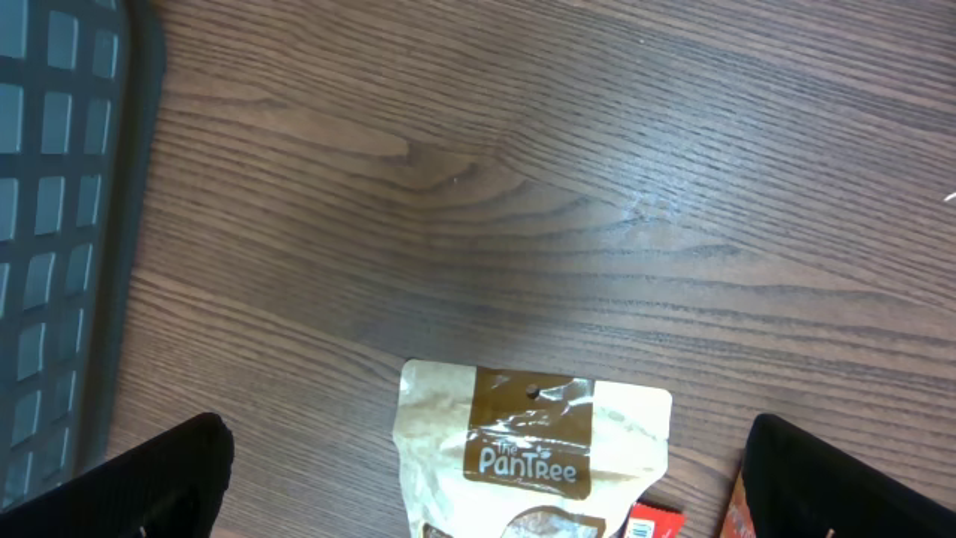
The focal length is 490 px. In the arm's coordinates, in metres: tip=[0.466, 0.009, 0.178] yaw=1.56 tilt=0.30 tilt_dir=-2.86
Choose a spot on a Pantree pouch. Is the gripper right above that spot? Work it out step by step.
Pantree pouch: at (532, 449)
Going straight down, the gripper lands at: (507, 277)
Gap right in the picture ≈ 0.016 m
Gap up in the picture ≈ -0.094 m
Picture right, in the arm's axes = (cos(yaw), sin(yaw)) = (cos(1.56), sin(1.56)) = (0.011, 1.000)
Picture up, in the arm's axes = (-sin(yaw), cos(yaw)) = (-1.000, 0.011)
Move = gap right × picture right + gap up × picture up = 0.016 × (0.011, 1.000) + (-0.094) × (-1.000, 0.011) = (0.094, 0.015) m
New position = tip + move = (0.466, 0.009) + (0.094, 0.015) = (0.560, 0.024) m
Distance to move = √(0.094² + 0.015²) = 0.095 m
Lined up (within 0.02 m)? 0.095 ≥ 0.02, so no
